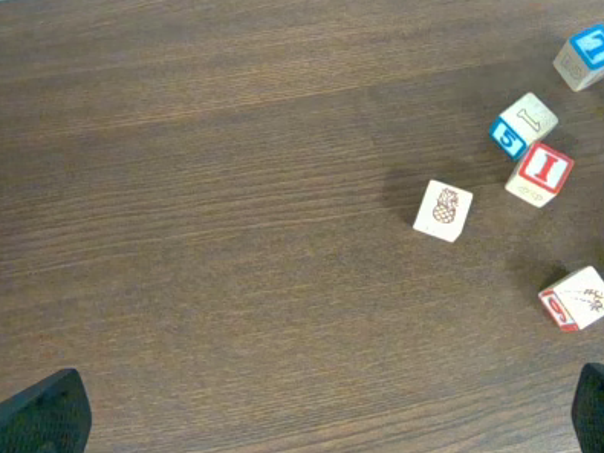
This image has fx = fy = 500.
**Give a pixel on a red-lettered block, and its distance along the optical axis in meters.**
(540, 173), 0.328m

